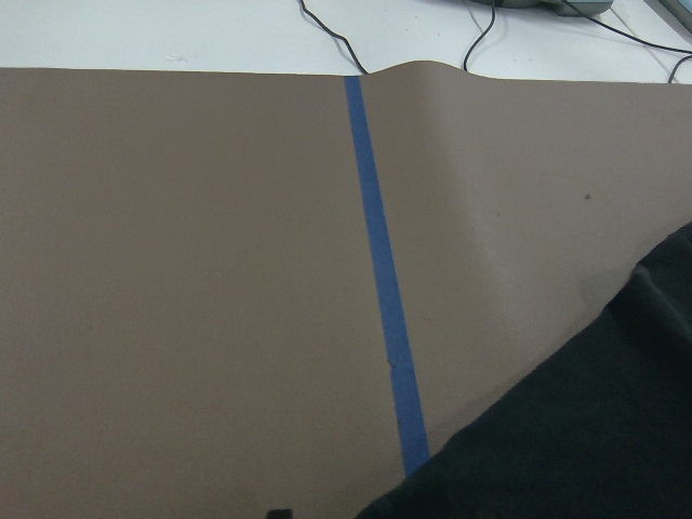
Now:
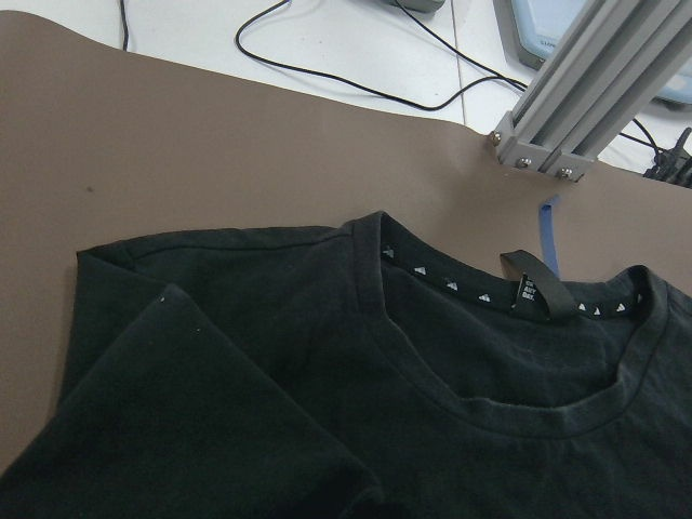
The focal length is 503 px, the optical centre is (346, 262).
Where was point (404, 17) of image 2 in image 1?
[583, 23]
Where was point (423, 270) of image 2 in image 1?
out of view
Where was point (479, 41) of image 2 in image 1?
[652, 30]
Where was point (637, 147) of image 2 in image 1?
out of view
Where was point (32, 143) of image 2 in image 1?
[512, 167]
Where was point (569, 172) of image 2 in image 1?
out of view
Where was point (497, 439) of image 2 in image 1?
out of view
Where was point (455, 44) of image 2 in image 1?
[637, 36]
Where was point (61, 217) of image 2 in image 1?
[590, 224]
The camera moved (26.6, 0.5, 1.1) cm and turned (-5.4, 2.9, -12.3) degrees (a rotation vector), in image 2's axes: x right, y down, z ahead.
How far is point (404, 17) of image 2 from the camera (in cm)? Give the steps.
In image 1: (583, 23)
Lens distortion: small
With the camera's turn undone = (583, 23) rotated by (5.4, -2.9, 12.3) degrees = (614, 25)
Shift in x = 614 - 404 = 210 px
Pixels from centre = 614 - 346 = 268 px
Depth = (focal length * move right - pixels from centre * move ahead) / shift = (503 * 26.6 - 268 * 1.1) / 210 = (13379.8 - 294.8) / 210 = 13085 / 210 = 62.3 cm
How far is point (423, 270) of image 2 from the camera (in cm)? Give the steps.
In image 1: out of view, so can't triangulate
Depth by eye ≈ 29.1 cm
